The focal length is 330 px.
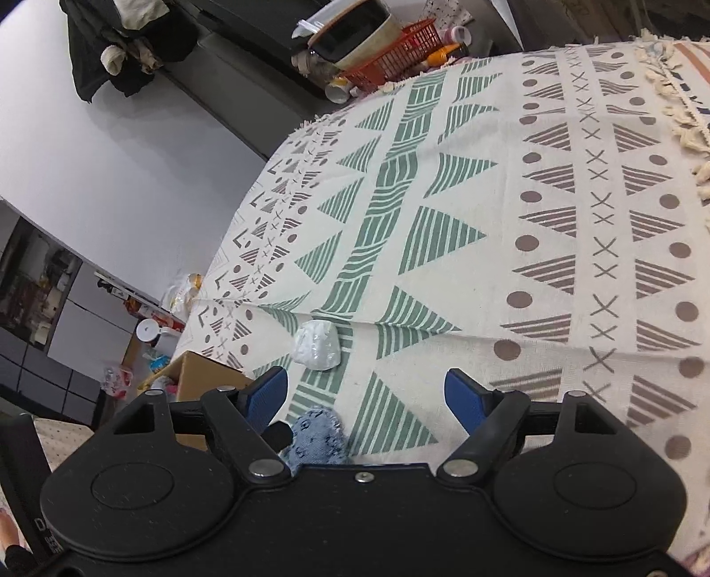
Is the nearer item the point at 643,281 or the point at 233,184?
the point at 643,281

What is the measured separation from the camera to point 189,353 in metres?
0.304

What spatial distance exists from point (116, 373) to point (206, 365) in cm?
239.9

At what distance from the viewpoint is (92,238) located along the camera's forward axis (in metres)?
1.044

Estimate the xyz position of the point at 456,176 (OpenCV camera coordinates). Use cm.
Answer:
(9.0, -11.2, 29.9)

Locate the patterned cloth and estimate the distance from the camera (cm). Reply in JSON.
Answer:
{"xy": [488, 222], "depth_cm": 25.3}

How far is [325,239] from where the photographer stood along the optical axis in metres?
0.402

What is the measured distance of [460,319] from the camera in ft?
0.751

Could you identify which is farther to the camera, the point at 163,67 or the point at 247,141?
the point at 247,141

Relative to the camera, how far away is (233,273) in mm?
529

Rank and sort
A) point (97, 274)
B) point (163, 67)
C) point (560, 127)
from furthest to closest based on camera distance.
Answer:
point (97, 274), point (163, 67), point (560, 127)

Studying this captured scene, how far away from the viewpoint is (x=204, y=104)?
1340 mm

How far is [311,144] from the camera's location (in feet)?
1.848

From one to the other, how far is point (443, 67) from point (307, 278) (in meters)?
0.398

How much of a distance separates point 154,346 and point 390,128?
1.488 meters

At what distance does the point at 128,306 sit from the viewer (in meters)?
1.966

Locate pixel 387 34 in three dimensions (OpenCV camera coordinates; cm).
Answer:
(4.0, -44.4, 44.2)

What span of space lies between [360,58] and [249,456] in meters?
0.601
